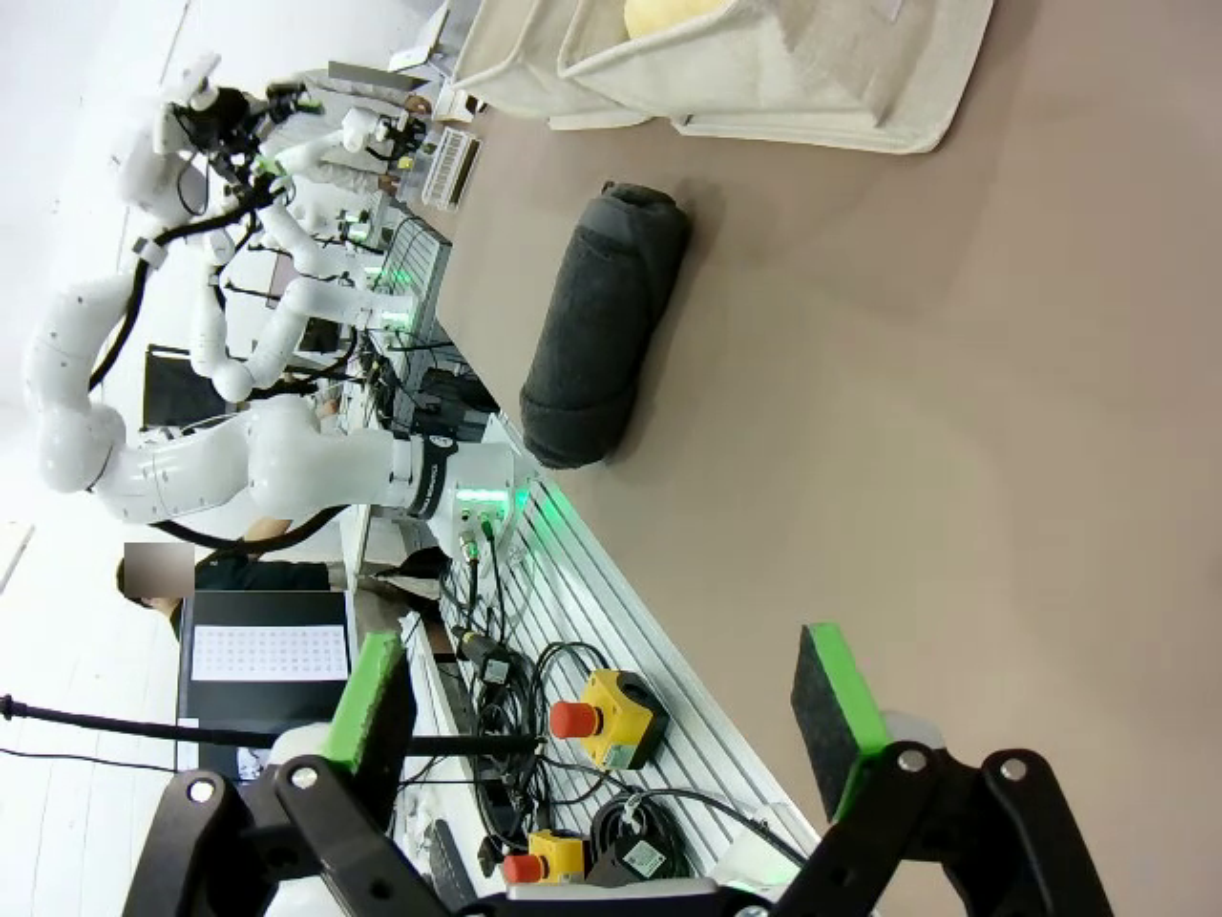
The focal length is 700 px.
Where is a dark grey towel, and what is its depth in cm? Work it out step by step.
Location: (602, 321)
Opposite edges: (554, 467), (647, 188)
Size in pixels = sqrt((647 - 554)^2 + (467 - 188)^2) = 294 px
Real size: about 21.3 cm
Depth = focal length * real size / size in pixels = 700 * 21.3 / 294 = 50.7 cm
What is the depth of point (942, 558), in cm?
27.4
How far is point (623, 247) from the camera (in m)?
0.449
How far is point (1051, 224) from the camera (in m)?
0.240
